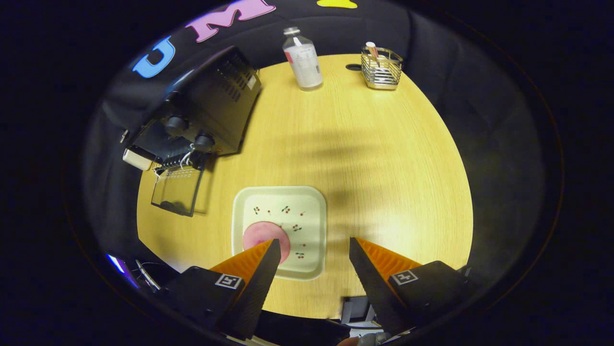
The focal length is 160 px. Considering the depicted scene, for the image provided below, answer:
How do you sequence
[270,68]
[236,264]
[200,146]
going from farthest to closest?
[270,68] → [200,146] → [236,264]

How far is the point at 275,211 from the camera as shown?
236mm

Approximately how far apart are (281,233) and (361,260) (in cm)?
14.1

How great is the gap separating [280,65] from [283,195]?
0.520m

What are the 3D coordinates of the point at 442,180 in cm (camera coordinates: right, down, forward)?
(22.1, 0.3, 19.6)

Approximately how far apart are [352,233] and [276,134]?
0.237 meters

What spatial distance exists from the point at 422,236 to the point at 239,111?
0.407m

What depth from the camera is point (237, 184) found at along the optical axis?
26.8 cm

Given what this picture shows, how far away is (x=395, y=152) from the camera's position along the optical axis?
229mm

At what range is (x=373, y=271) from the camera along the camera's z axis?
0.264 feet

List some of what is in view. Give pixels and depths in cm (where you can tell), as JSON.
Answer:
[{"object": "clear plastic bottle", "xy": [302, 60]}, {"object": "cream square plate", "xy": [307, 211], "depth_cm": 22.6}, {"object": "wire metal holder", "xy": [381, 67]}, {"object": "black toaster oven", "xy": [211, 103], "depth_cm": 18.2}, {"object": "round wooden table", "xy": [383, 158], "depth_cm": 23.0}]

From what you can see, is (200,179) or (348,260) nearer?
(348,260)

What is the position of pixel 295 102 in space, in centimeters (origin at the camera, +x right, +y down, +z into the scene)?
(-3.5, -19.2, 30.5)

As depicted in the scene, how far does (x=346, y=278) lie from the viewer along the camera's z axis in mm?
181

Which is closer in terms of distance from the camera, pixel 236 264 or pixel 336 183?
pixel 236 264

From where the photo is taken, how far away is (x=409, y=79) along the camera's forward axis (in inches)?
10.96

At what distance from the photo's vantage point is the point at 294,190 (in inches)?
9.25

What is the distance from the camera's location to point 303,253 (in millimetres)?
206
